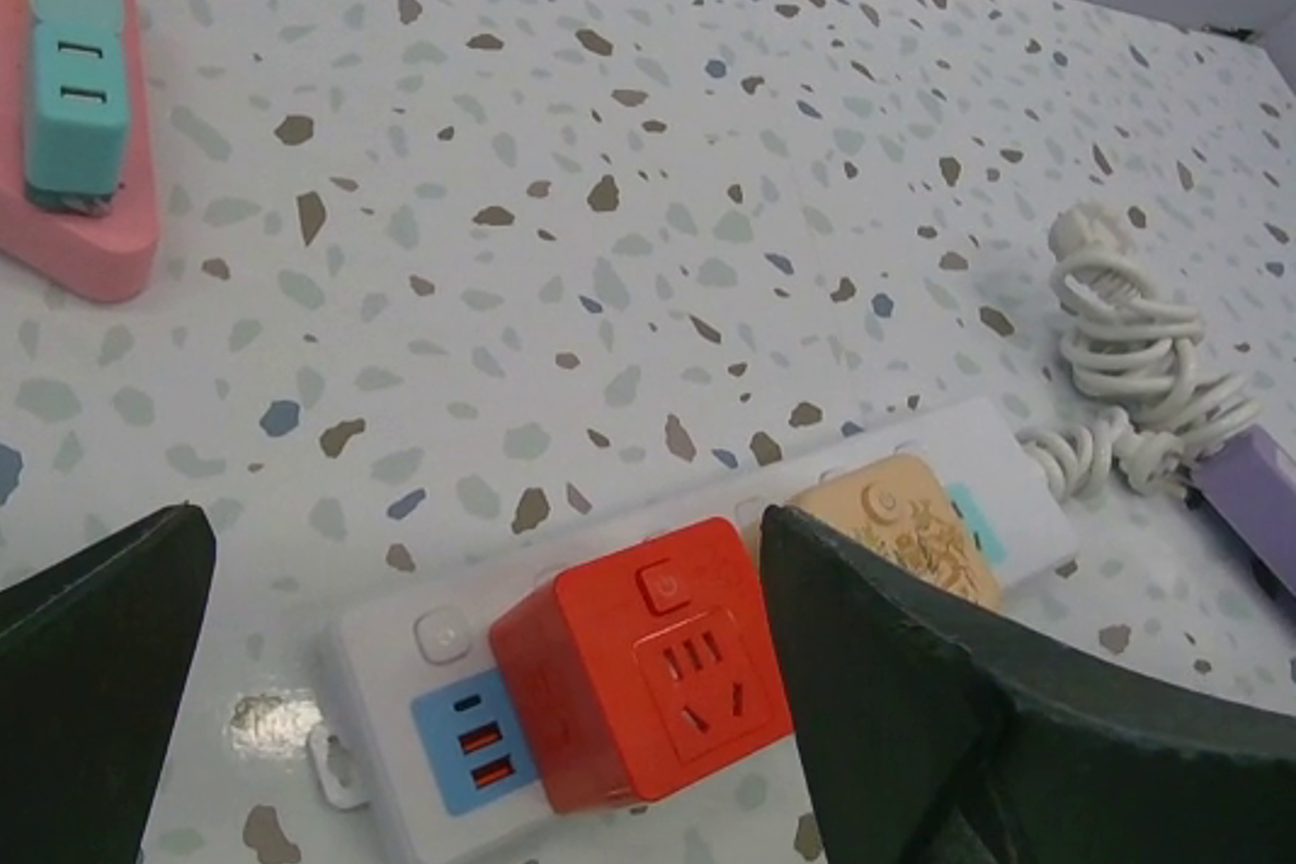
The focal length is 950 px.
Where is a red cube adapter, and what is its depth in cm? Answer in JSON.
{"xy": [634, 663], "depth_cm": 23.6}
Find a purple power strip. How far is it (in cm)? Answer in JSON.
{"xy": [1251, 476], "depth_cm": 43.4}
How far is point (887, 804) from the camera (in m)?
0.096
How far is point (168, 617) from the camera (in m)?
0.131
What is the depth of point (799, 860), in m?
0.316
